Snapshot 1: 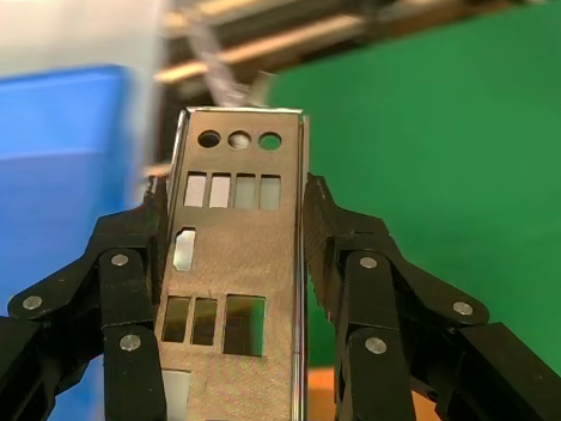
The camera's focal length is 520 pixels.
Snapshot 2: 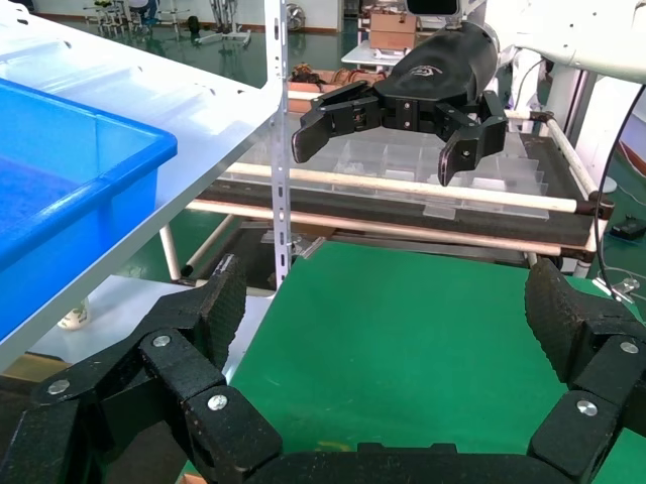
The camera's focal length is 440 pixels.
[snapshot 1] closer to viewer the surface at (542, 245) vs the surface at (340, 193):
The surface at (542, 245)
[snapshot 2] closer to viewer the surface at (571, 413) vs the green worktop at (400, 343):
The surface at (571, 413)
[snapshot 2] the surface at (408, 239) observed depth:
886 millimetres
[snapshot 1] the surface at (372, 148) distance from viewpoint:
643 millimetres
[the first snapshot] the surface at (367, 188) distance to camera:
611 millimetres
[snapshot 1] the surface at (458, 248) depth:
547 millimetres
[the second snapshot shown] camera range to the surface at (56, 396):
95 millimetres
